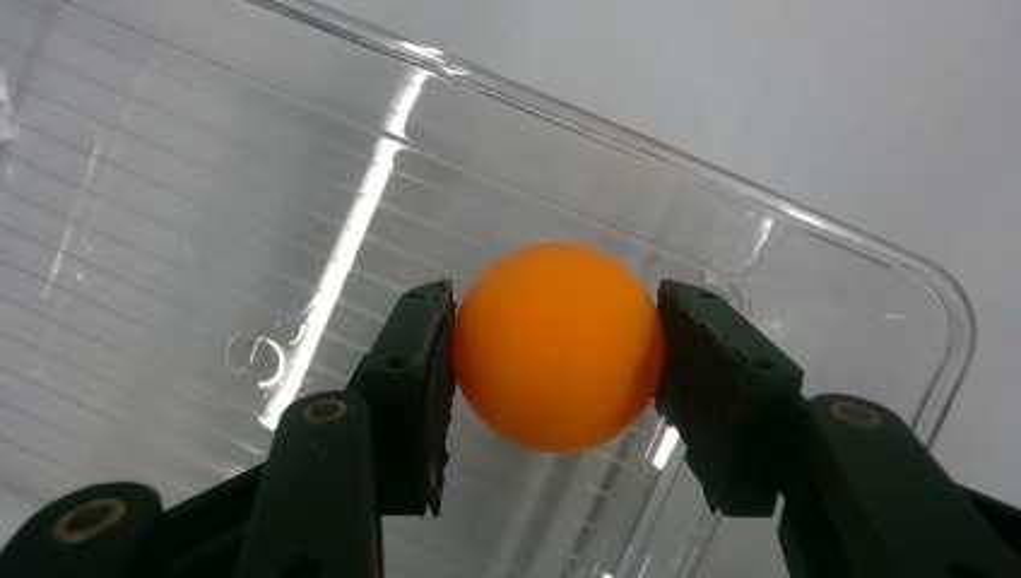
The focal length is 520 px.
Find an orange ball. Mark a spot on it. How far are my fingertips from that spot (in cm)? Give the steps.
Where the fingertips would meet: pixel (555, 323), depth ≈ 11.4 cm
Orange ball: pixel (557, 331), depth ≈ 7.8 cm
Ahead = object depth - fingertip depth = 7.8 - 11.4 = -3.6 cm
Right of the fingertips ≈ -0.3 cm
Down from the fingertips ≈ -0.1 cm
Distance = √(ahead² + right² + down²) = √((-3.6)² + (-0.3)² + (-0.1)²) = 3.6 cm
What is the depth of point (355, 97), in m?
0.157
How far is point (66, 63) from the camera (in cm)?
16.3
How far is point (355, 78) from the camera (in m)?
0.157
